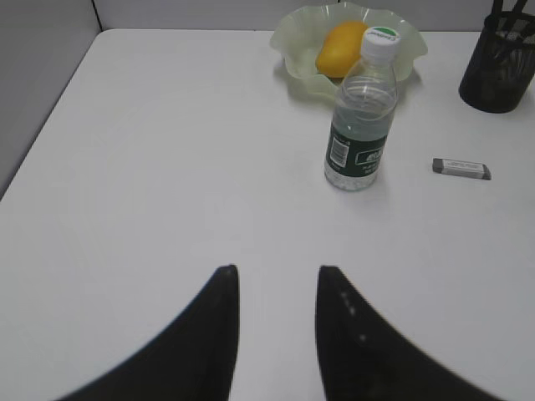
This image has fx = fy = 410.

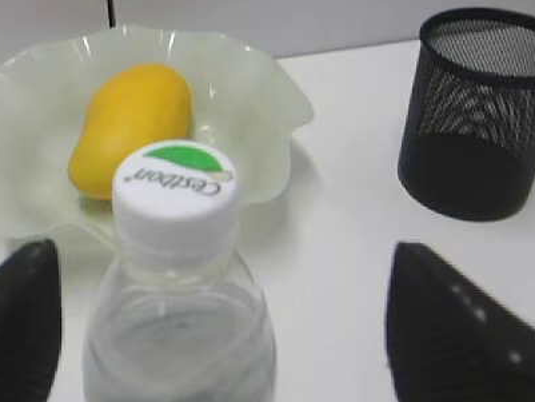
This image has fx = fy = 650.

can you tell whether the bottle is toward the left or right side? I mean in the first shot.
Right.
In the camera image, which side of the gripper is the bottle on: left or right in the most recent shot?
Left.
